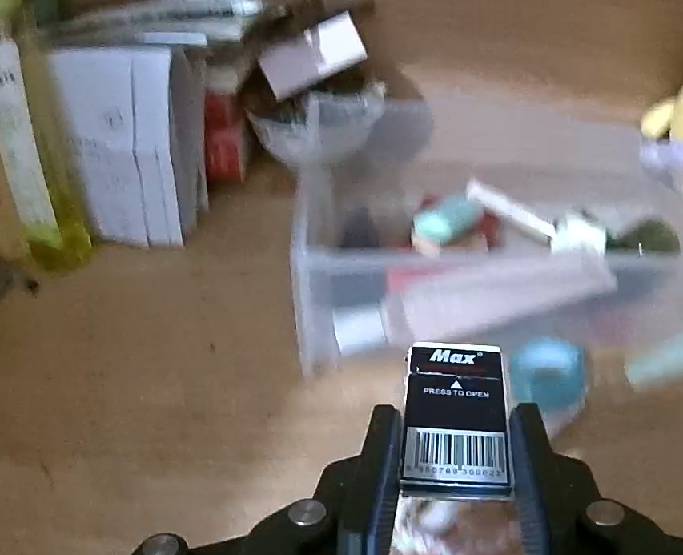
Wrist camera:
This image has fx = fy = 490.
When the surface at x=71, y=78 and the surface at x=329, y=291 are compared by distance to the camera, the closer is the surface at x=329, y=291.
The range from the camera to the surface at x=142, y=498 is one hundred ninety-seven millimetres.
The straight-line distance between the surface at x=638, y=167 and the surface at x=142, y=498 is three hundred ninety-nine millimetres.
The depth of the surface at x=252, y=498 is two hundred millimetres.
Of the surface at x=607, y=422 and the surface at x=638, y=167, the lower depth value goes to the surface at x=607, y=422.
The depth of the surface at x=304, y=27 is three hundred twelve millimetres.
